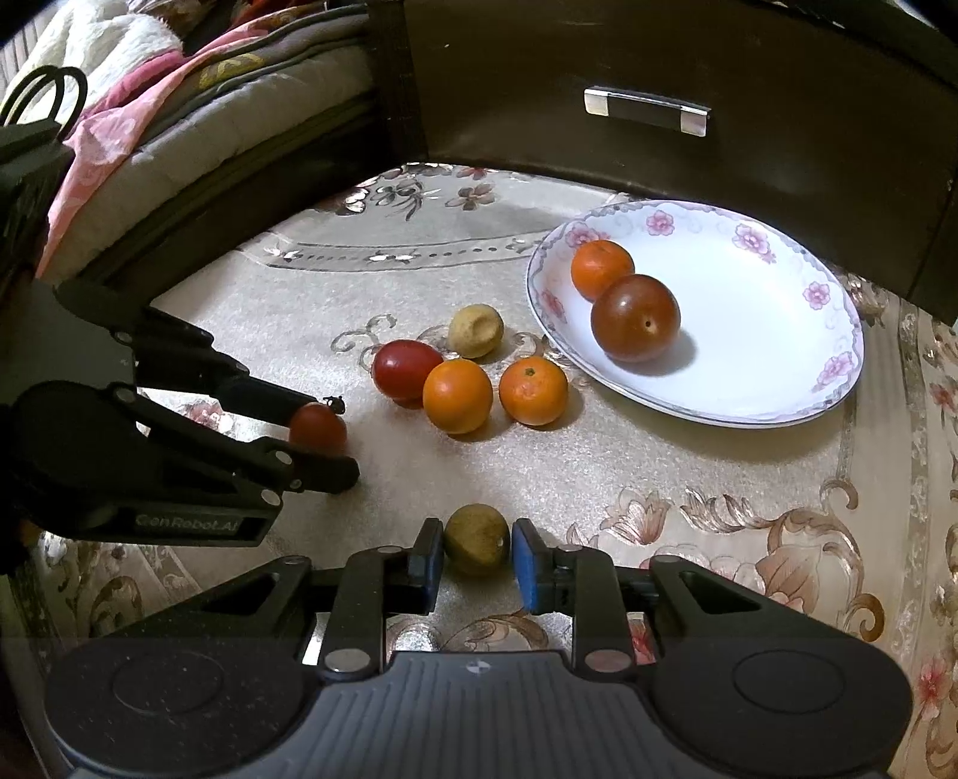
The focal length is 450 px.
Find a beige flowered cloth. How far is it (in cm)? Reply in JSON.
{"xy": [833, 515], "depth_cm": 14.7}
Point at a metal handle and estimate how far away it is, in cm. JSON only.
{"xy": [640, 106], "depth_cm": 23.4}
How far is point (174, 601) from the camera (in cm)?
16.2
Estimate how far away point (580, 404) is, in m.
0.206
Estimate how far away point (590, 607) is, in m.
0.071
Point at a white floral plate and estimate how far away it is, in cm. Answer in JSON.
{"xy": [766, 350], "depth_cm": 19.6}
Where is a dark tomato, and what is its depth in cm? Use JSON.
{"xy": [404, 364], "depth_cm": 20.5}
